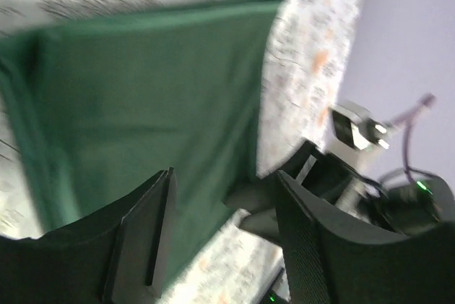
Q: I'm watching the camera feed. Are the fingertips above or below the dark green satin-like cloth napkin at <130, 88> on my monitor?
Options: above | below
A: below
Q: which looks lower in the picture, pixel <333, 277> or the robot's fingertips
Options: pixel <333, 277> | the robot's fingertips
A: pixel <333, 277>
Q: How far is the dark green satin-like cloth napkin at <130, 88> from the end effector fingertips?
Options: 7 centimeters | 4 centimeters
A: 7 centimeters
